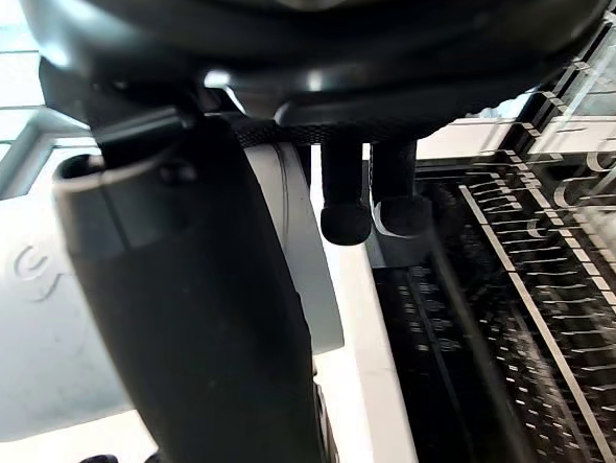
What distance separates the surface at (x=207, y=453) from the camera?
Answer: That's 5.7cm.
Quick one: the surface at (x=353, y=361) or the surface at (x=554, y=361), which is farther out from the camera?
Answer: The surface at (x=554, y=361), it's more distant.
Between the surface at (x=375, y=444) and the surface at (x=375, y=297), what's closest to the camera?
Answer: The surface at (x=375, y=444), by the look of it.
